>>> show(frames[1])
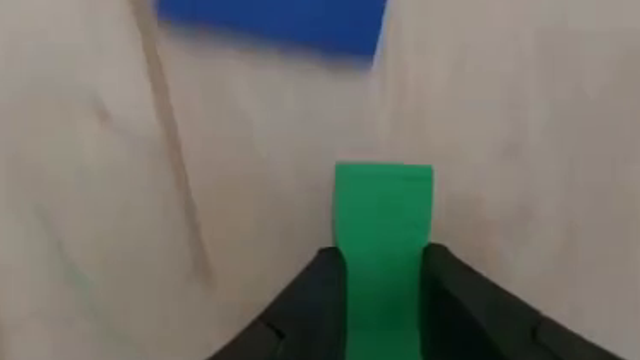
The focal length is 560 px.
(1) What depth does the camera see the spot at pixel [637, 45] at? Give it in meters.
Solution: 0.124
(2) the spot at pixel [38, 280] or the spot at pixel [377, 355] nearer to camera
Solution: spot at pixel [377, 355]
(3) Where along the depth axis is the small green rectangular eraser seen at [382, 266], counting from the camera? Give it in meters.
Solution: 0.101
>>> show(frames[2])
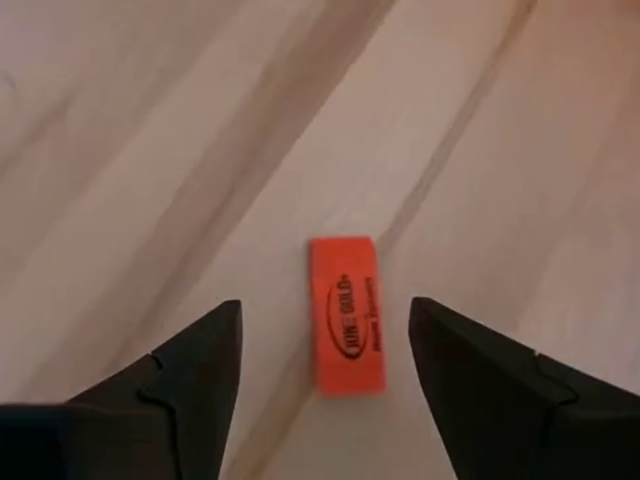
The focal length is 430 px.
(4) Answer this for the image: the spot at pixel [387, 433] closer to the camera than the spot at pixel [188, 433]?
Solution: No.
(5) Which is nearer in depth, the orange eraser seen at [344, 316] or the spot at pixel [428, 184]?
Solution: orange eraser seen at [344, 316]
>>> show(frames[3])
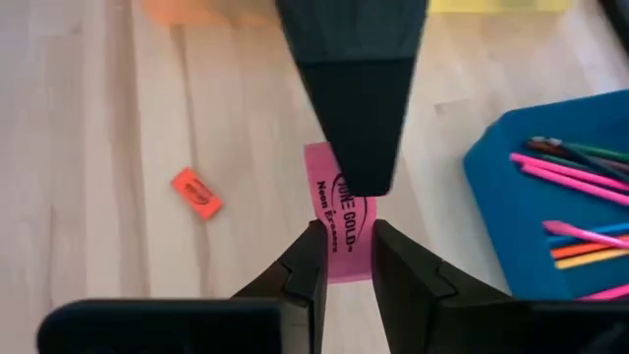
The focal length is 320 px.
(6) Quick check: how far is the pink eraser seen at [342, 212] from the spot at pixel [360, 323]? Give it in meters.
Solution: 0.189
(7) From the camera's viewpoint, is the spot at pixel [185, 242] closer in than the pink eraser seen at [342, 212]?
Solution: No.
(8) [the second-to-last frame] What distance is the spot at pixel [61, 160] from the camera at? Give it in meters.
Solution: 0.132
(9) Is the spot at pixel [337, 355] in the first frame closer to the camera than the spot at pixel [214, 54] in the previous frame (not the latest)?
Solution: Yes.
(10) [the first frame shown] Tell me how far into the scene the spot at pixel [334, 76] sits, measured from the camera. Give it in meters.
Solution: 0.122
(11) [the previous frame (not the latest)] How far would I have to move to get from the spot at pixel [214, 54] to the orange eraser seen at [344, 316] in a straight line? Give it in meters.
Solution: 0.102
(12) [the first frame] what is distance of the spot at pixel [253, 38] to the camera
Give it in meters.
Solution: 0.121
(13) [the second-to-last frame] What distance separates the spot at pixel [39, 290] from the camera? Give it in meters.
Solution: 0.121
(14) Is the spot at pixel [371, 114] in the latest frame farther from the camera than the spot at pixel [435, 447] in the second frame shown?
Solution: No.
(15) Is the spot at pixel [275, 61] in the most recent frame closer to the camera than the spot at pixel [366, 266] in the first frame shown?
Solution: No.
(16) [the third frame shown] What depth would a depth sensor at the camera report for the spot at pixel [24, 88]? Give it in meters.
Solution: 0.283
